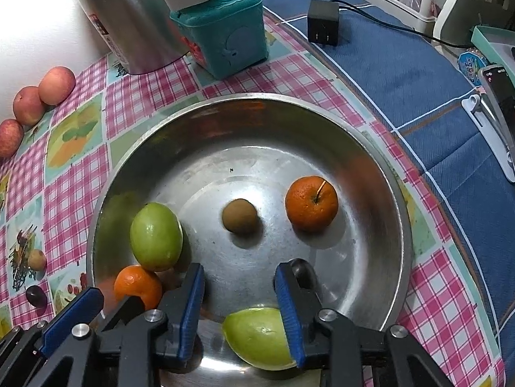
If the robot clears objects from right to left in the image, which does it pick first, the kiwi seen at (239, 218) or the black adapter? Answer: the black adapter
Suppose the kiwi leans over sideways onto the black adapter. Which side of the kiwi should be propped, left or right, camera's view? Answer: right
